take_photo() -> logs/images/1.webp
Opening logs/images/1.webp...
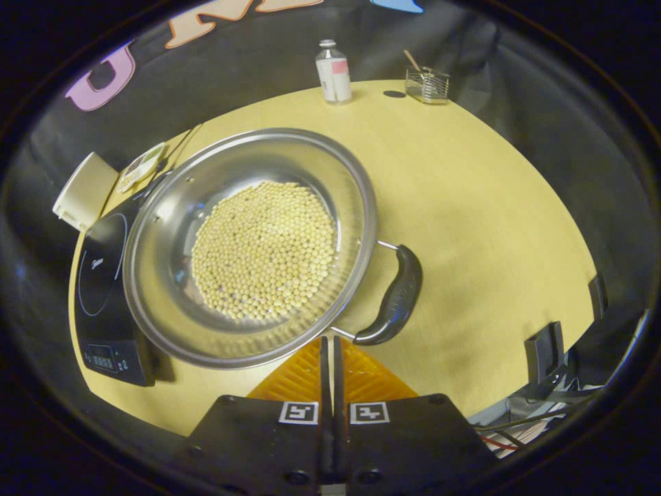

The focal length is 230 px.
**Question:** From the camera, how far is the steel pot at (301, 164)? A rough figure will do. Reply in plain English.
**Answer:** 0.25 m, roughly.

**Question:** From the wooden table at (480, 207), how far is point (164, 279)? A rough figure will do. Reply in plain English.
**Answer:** Best guess: 0.42 m.

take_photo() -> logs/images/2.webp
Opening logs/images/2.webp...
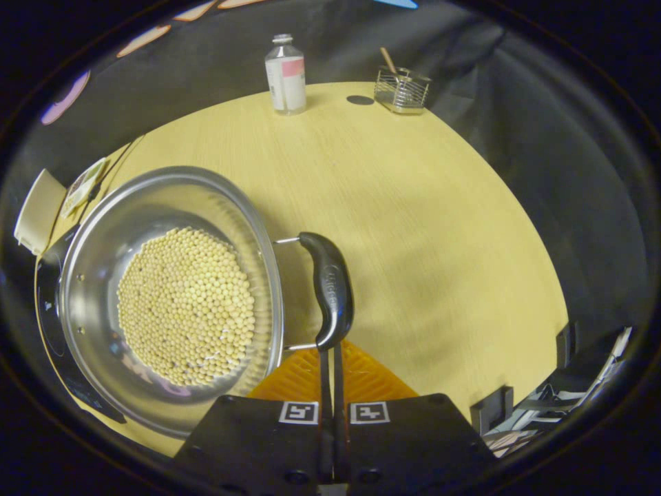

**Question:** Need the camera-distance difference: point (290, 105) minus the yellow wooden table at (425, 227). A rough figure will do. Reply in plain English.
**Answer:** Approximately 0.07 m.

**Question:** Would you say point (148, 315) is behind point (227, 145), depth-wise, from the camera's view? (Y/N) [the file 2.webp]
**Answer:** N.

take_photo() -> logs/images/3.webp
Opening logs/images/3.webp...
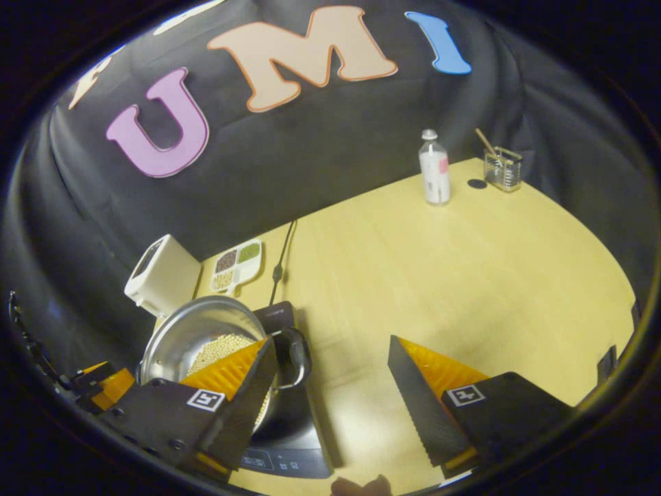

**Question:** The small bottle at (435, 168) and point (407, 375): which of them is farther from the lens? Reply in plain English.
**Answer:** The farther one is the small bottle at (435, 168).

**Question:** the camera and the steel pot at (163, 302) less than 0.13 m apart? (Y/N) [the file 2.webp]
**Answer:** N.

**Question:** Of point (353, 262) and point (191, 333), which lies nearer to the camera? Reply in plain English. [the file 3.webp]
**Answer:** I'd say point (191, 333).

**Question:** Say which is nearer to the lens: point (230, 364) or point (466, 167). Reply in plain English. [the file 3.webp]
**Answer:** point (230, 364)

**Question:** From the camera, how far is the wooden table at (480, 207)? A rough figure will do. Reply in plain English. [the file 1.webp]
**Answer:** It's about 0.23 m away.

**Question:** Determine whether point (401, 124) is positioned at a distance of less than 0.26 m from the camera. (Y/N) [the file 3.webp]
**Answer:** N.

